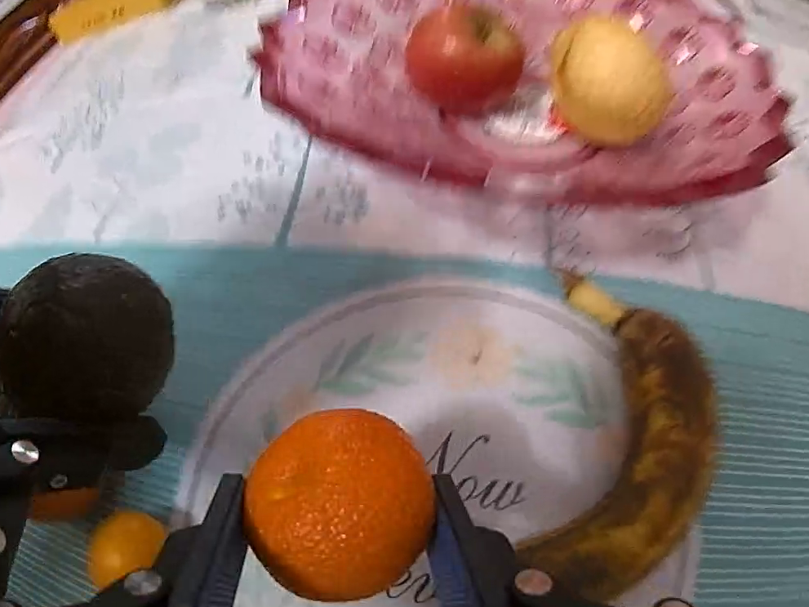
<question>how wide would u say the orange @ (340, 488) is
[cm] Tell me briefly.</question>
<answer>I'd say 4.1 cm.</answer>
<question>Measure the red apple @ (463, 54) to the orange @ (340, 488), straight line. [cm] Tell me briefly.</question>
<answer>Estimated: 22.0 cm.</answer>
